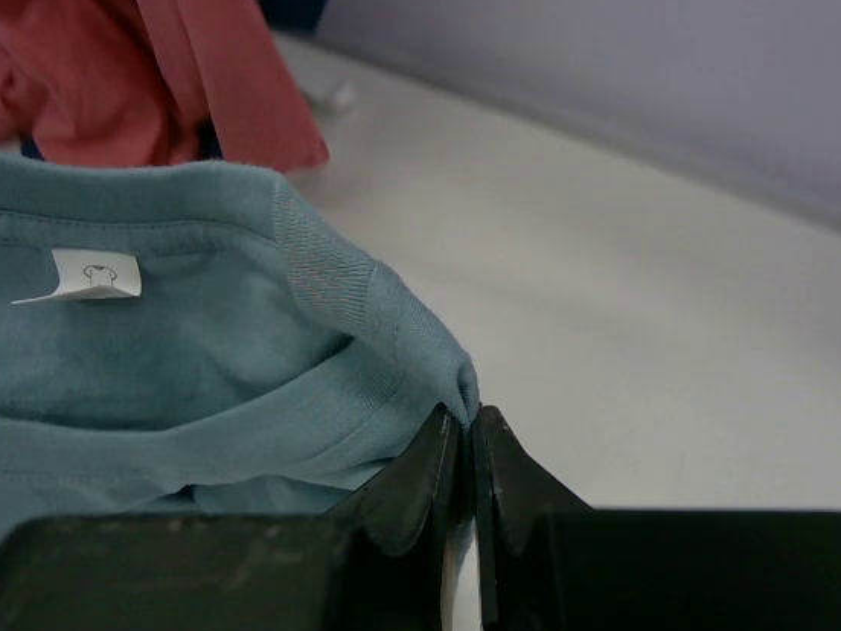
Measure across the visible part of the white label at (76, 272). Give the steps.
Physical span ≈ 1.5 cm
Endpoints: (75, 251), (78, 300)
Span in pixels = √((78 - 75)² + (300 - 251)²) = 49 px
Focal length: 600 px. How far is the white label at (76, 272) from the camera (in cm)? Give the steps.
Distance = focal length · physical span / span in pixels = 600 · 1.5 / 49 = 18.4 cm
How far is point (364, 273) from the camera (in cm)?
15.3
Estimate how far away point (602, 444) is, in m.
0.46
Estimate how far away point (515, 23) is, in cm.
53.4
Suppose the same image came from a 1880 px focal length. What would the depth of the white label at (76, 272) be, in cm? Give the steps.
Distance = focal length · physical span / span in pixels = 1880 · 1.5 / 49 = 57.6 cm
